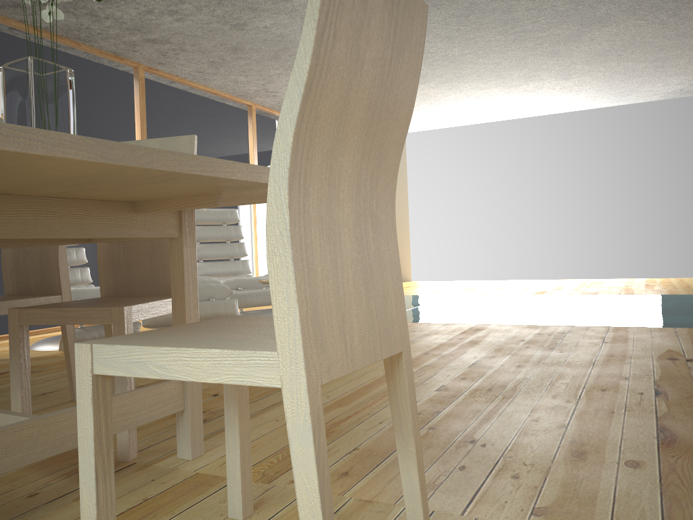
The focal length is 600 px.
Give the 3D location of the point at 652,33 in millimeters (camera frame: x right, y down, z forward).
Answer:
(2818, -1922, 5533)

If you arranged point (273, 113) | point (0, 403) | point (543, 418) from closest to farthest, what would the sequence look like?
point (543, 418), point (0, 403), point (273, 113)

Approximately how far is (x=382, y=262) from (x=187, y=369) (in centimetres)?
37

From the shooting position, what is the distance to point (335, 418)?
6.71 feet

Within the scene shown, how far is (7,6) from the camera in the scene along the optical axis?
4.39 meters

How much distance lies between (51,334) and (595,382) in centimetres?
406

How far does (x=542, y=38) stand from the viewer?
5561 mm

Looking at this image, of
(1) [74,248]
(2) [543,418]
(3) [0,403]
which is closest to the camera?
(2) [543,418]

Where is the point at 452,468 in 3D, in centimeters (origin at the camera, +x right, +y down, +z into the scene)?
(27, 58, 155)

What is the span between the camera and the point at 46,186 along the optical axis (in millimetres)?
1154

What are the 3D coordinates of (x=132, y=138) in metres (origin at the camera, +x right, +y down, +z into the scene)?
(-2.03, -0.99, 5.71)

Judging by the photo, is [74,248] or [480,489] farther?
[74,248]

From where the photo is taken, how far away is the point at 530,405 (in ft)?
6.94

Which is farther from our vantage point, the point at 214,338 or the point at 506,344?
the point at 506,344

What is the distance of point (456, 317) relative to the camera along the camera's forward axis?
188 inches

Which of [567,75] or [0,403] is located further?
[567,75]

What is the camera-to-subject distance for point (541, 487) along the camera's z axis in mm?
1404

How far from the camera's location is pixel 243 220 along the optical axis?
7261 mm

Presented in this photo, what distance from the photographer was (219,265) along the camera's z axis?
4914mm

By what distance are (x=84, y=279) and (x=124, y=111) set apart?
1.94 metres

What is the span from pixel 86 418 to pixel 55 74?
76 centimetres

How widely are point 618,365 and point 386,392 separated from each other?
3.70 ft

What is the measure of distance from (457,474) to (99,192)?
42.9 inches
